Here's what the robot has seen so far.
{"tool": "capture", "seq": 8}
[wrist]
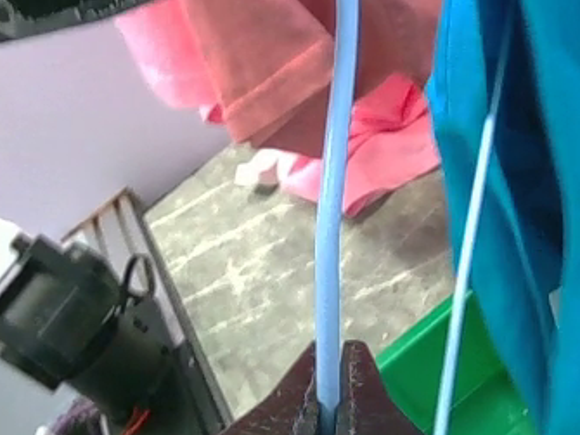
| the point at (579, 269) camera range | 22.5 cm |
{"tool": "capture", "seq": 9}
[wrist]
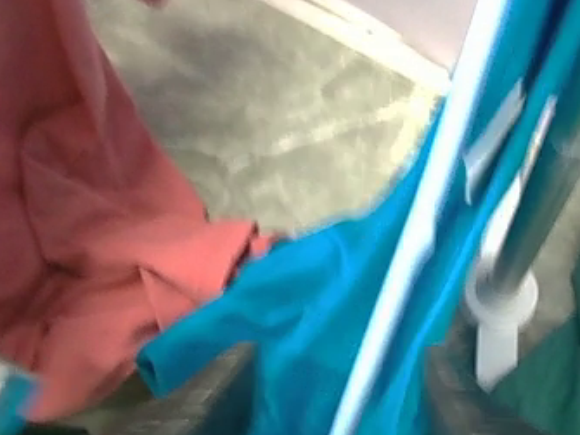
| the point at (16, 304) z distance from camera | 51.4 cm |
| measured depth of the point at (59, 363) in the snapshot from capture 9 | 46.4 cm |
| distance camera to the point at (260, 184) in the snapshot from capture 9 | 57.6 cm |
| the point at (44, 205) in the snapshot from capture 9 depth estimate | 53.0 cm |
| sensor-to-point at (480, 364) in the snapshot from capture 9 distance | 47.4 cm |
